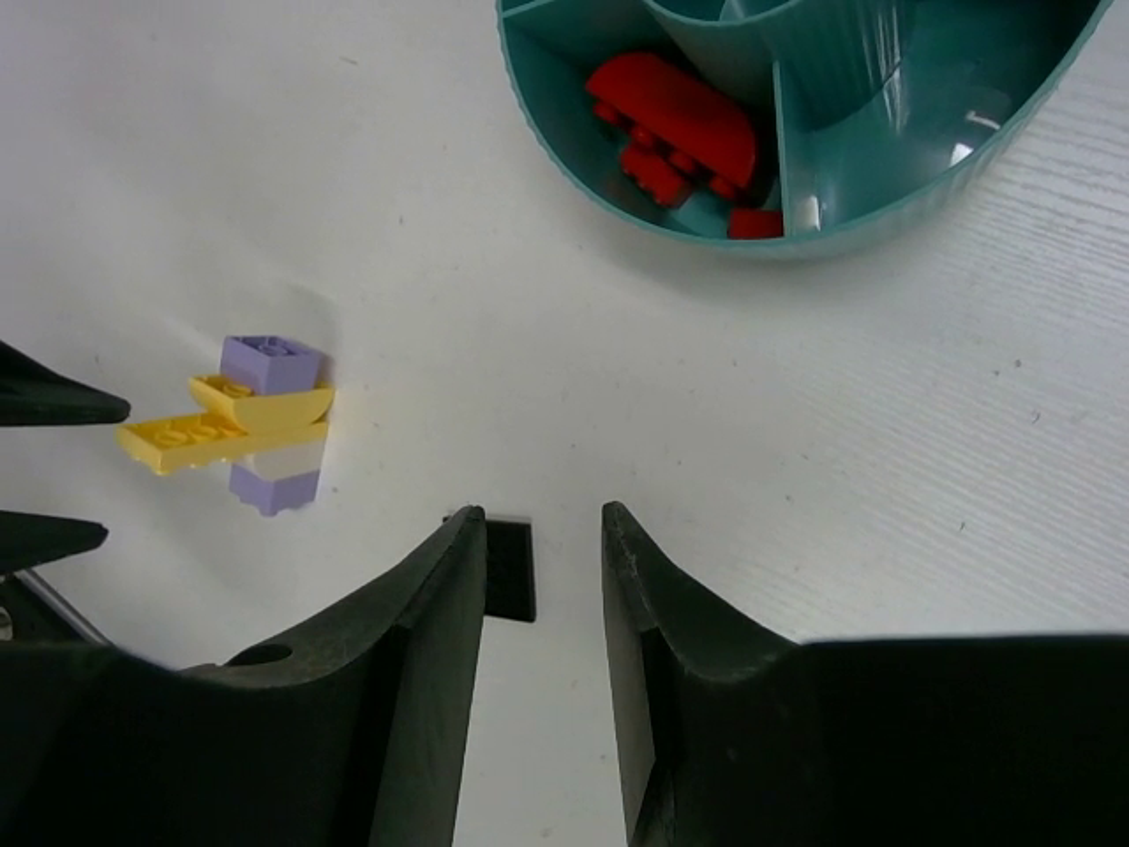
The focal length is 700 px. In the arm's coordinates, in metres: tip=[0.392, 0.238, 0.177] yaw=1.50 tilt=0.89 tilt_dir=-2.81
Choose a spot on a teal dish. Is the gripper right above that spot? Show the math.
Teal dish: at (891, 97)
Going straight down, the gripper lands at: (717, 448)
Gap right in the picture ~ 0.063 m
Gap up in the picture ~ 0.116 m
Picture right, in the arm's axes = (cos(yaw), sin(yaw)) = (cos(1.50), sin(1.50)) = (0.071, 0.997)
Picture up, in the arm's axes = (-sin(yaw), cos(yaw)) = (-0.997, 0.071)
Move = gap right * picture right + gap up * picture up = 0.063 * (0.071, 0.997) + 0.116 * (-0.997, 0.071) = (-0.111, 0.071) m
New position = tip + move = (0.392, 0.238) + (-0.111, 0.071) = (0.281, 0.309) m
Length of the move = sqrt((-0.111)**2 + 0.071**2) = 0.132 m
Lined up (within 0.02 m)? 0.132 >= 0.02, so no
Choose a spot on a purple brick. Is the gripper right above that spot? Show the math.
Purple brick: at (269, 362)
Going straight down, the gripper lands at: (717, 448)
Gap right in the picture ~ -0.197 m
Gap up in the picture ~ 0.038 m
Picture right, in the arm's axes = (cos(yaw), sin(yaw)) = (cos(1.50), sin(1.50)) = (0.071, 0.997)
Picture up, in the arm's axes = (-sin(yaw), cos(yaw)) = (-0.997, 0.071)
Move = gap right * picture right + gap up * picture up = -0.197 * (0.071, 0.997) + 0.038 * (-0.997, 0.071) = (-0.052, -0.194) m
New position = tip + move = (0.392, 0.238) + (-0.052, -0.194) = (0.340, 0.044) m
Length of the move = sqrt((-0.052)**2 + (-0.194)**2) = 0.201 m
Lined up (within 0.02 m)? 0.201 >= 0.02, so no
